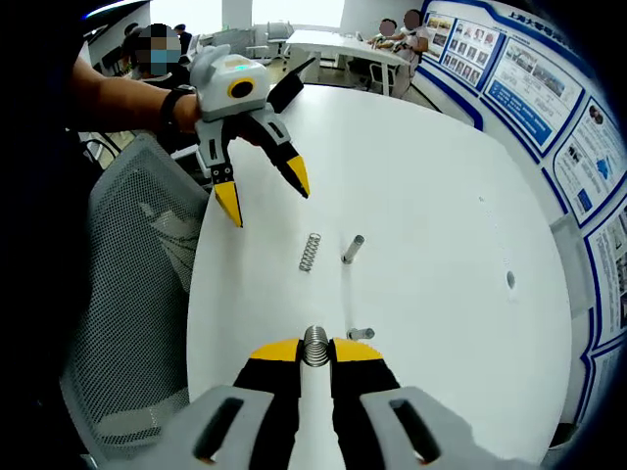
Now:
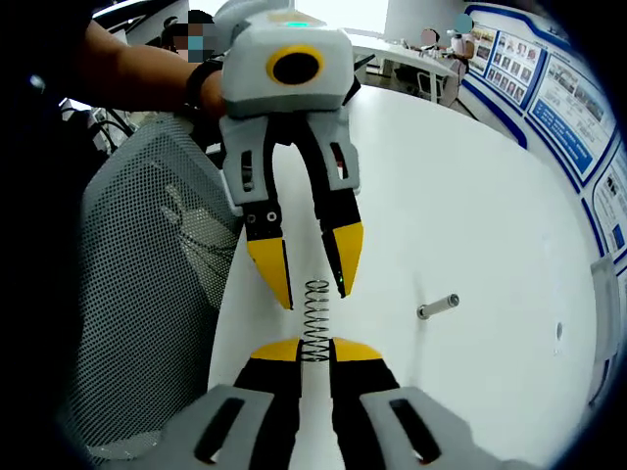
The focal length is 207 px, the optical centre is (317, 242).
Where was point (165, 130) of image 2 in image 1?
[146, 145]
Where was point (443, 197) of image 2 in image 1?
[366, 171]
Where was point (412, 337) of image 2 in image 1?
[339, 278]
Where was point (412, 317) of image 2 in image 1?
[338, 264]
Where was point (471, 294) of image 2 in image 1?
[394, 244]
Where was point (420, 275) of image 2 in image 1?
[342, 231]
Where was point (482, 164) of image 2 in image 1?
[412, 141]
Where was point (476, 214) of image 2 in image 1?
[399, 182]
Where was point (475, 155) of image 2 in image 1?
[406, 134]
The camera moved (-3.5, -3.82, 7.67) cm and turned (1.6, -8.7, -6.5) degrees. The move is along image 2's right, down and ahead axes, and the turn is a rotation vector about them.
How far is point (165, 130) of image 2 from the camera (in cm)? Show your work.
Match in image 1: (146, 145)
Lens distortion: too large to triangulate
Depth by eye ~ 13.9 cm
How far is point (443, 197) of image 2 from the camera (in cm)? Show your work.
Match in image 1: (366, 171)
Lens distortion: too large to triangulate
Depth by eye ~ 27.2 cm
